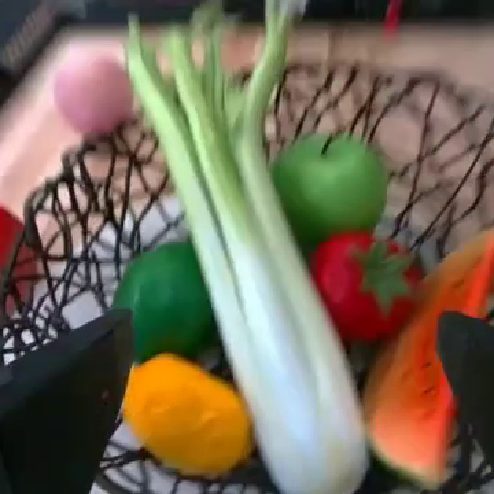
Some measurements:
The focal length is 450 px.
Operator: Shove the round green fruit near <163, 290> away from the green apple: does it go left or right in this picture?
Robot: Left.
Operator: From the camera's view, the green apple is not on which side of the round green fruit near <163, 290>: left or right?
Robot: Left.
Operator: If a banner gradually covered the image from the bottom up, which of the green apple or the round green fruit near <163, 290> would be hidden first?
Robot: The round green fruit.
